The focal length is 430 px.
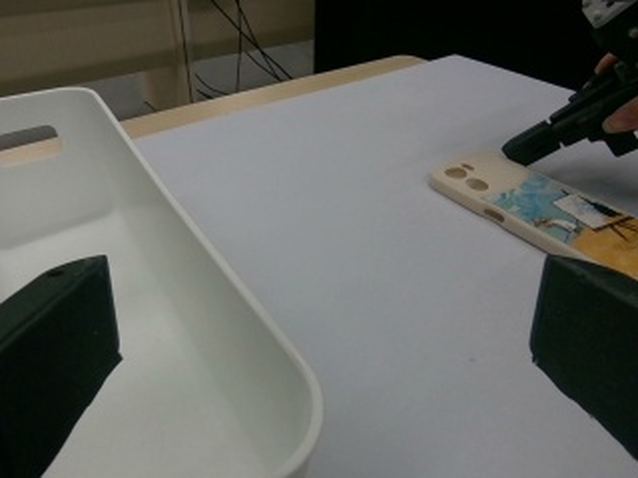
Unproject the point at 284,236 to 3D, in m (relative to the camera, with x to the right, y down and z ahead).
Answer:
(-0.026, -0.002, 0.314)

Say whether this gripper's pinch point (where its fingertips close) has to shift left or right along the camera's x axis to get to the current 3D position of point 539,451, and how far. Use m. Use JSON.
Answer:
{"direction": "right", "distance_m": 0.099}

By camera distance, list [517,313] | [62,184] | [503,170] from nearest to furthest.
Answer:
[517,313] < [62,184] < [503,170]

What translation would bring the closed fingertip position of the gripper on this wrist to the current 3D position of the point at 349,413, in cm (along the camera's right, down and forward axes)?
(1.3, 7.7, 9.6)

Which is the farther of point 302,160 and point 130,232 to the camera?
point 302,160

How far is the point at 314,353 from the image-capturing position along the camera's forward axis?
236mm

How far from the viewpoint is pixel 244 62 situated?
212.6cm

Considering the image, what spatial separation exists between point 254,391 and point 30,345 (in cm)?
11.7

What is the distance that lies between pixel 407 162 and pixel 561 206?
0.131m

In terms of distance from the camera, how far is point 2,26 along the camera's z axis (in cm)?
123.2

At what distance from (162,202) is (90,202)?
0.503 feet

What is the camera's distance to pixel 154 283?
0.871 ft

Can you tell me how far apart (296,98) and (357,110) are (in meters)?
0.078

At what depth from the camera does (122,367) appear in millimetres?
219

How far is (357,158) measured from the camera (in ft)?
1.345

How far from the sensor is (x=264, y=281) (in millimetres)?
276

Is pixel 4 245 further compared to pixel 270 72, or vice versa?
pixel 270 72

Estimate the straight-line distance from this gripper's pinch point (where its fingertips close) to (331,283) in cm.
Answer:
16.6

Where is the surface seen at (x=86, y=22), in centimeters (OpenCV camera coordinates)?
(-76.6, -71.4, 136.3)

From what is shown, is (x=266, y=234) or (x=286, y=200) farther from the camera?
(x=286, y=200)

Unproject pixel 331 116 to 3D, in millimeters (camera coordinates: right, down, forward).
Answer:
(13, -136, 483)

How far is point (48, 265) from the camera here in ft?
0.896

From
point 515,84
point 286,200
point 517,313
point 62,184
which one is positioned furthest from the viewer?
point 515,84

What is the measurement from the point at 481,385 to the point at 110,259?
0.238m

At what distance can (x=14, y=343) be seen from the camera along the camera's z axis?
0.194ft

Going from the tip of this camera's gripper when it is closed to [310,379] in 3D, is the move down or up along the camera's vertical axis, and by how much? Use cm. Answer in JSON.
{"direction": "down", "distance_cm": 3.1}

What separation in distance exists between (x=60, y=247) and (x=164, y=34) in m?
1.516
